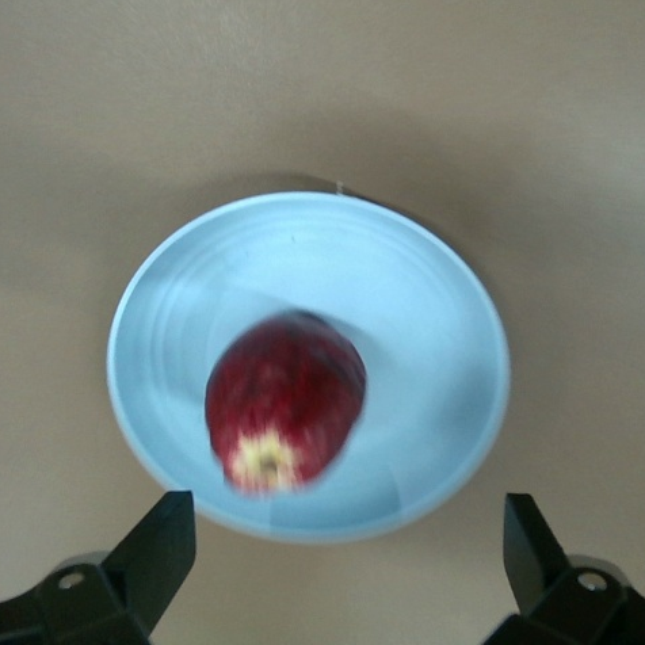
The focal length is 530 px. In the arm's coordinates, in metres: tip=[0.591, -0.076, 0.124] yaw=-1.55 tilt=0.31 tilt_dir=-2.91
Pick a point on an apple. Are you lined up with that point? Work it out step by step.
Apple: at (285, 403)
Where the gripper would land: (347, 401)
Error right in the picture ≈ -0.025 m
Error up in the picture ≈ 0.010 m
Picture right, in the arm's axes = (cos(yaw), sin(yaw)) = (cos(-1.55), sin(-1.55)) = (0.021, -1.000)
Picture up, in the arm's axes = (-sin(yaw), cos(yaw)) = (1.000, 0.021)
Move = error right × picture right + error up × picture up = -0.025 × (0.021, -1.000) + 0.010 × (1.000, 0.021) = (0.009, 0.025) m
New position = tip + move = (0.591, -0.076) + (0.009, 0.025) = (0.600, -0.051) m
Length of the move = √(0.009² + 0.025²) = 0.027 m
Lined up (within 0.02 m)? 0.027 ≥ 0.02, so no
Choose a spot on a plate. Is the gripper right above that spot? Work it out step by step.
Plate: at (419, 306)
Where the gripper would land: (347, 401)
Error right in the picture ≈ 0.040 m
Error up in the picture ≈ 0.024 m
Picture right, in the arm's axes = (cos(yaw), sin(yaw)) = (cos(-1.55), sin(-1.55)) = (0.021, -1.000)
Picture up, in the arm's axes = (-sin(yaw), cos(yaw)) = (1.000, 0.021)
Move = error right × picture right + error up × picture up = 0.040 × (0.021, -1.000) + 0.024 × (1.000, 0.021) = (0.025, -0.039) m
New position = tip + move = (0.591, -0.076) + (0.025, -0.039) = (0.616, -0.115) m
Length of the move = √(0.025² + (-0.039)²) = 0.046 m
Lined up (within 0.02 m)? 0.046 ≥ 0.02, so no
